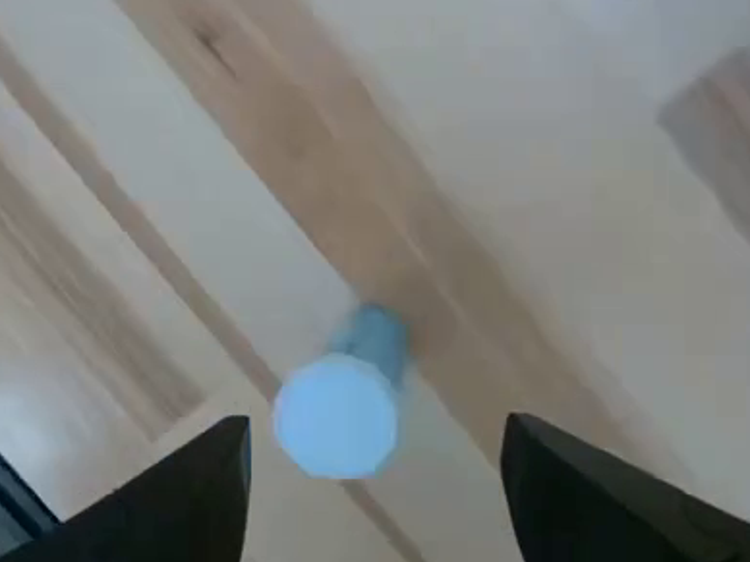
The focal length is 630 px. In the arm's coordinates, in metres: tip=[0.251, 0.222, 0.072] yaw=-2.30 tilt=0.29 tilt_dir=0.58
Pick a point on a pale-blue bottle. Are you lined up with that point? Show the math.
Pale-blue bottle: pixel (337, 412)
Spot straight below the gripper: (399, 395)
Gap right in the image ≈ -0.013 m
Gap up in the image ≈ -0.005 m
Image right, in the arm's axes = (cos(yaw), sin(yaw)) = (cos(-2.30), sin(-2.30)) = (-0.666, -0.746)
Image up, in the arm's axes = (-sin(yaw), cos(yaw)) = (0.746, -0.666)
Move = gap right × image right + gap up × image up = -0.013 × (-0.666, -0.746) + (-0.005) × (0.746, -0.666) = (0.005, 0.013) m
Goal = tip + move = (0.251, 0.222) + (0.005, 0.013) = (0.256, 0.235) m
Length of the move = √(0.005² + 0.013²) = 0.014 m
Lined up (within 0.02 m)? 0.014 < 0.02, so yes
